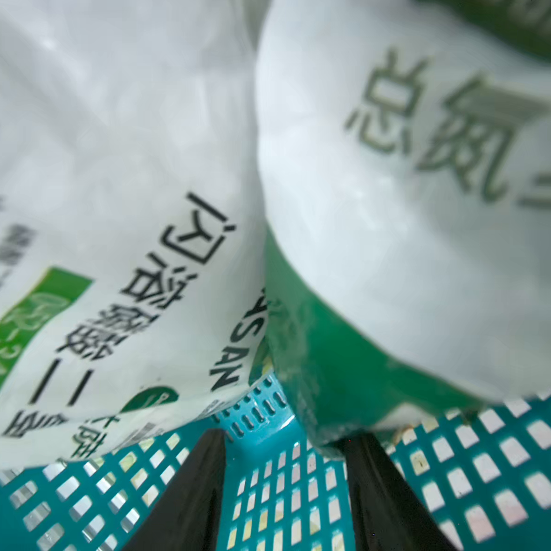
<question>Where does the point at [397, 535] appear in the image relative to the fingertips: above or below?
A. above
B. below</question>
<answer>B.</answer>
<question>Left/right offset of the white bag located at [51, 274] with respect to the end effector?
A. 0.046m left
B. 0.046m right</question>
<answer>A.</answer>
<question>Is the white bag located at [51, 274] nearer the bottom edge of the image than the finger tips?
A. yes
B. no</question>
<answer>B.</answer>
